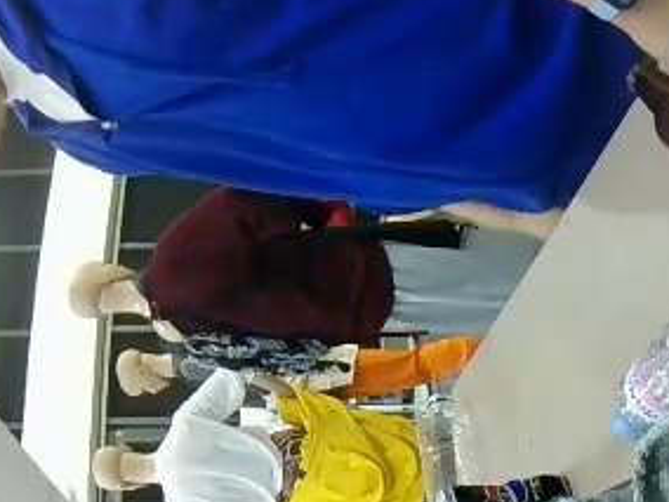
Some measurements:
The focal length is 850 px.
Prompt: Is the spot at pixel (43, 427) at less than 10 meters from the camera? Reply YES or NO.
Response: YES.

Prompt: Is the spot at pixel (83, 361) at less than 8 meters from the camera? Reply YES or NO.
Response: YES.

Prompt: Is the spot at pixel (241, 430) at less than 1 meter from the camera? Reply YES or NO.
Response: NO.

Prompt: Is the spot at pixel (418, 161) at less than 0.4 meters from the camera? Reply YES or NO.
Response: NO.

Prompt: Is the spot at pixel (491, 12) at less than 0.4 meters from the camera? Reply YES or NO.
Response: NO.

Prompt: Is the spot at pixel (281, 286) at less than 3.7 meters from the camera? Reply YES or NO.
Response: YES.

